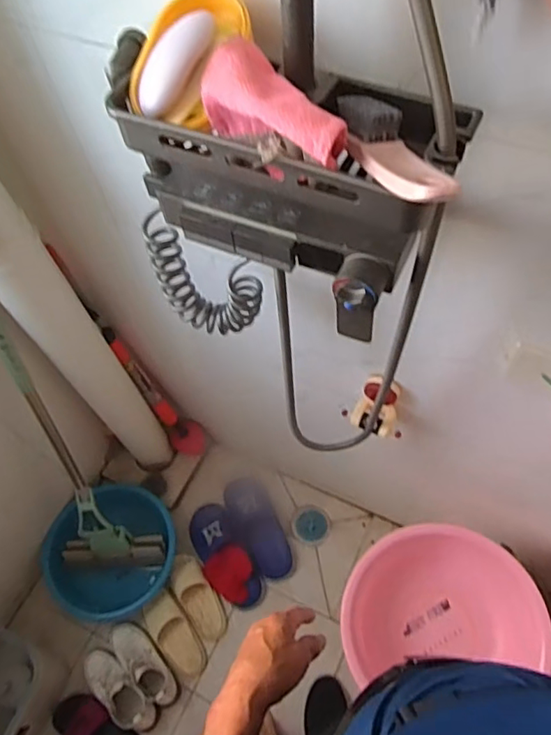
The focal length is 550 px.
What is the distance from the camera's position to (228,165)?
0.437 m

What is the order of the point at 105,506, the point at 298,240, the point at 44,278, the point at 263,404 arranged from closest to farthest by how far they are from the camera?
the point at 298,240, the point at 44,278, the point at 105,506, the point at 263,404

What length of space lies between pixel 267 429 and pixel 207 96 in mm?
1292

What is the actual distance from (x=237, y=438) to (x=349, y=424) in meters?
0.763

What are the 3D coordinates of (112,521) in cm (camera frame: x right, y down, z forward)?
(-42.3, 39.9, 143.8)

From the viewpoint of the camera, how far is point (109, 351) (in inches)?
47.32

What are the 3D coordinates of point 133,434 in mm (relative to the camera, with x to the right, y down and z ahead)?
(-380, 178, 1484)

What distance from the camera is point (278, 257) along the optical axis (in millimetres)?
537

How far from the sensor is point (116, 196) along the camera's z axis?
1039 mm

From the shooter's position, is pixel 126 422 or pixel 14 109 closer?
pixel 14 109

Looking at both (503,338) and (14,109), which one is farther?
(14,109)

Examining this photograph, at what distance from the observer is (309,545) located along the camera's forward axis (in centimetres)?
157.3

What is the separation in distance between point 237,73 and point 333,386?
2.086 feet

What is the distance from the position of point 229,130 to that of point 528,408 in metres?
0.711

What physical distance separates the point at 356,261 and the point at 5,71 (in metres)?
0.646

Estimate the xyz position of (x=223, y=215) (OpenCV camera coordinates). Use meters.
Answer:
(-0.051, -0.150, 0.544)

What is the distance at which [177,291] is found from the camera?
0.738 m

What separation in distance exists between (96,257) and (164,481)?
30.19 inches

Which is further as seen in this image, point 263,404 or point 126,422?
point 263,404

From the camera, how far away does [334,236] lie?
51.6cm

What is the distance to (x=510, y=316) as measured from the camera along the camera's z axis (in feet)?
2.183

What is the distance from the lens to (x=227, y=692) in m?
0.545

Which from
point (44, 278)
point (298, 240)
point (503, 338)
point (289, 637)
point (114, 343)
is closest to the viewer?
point (298, 240)
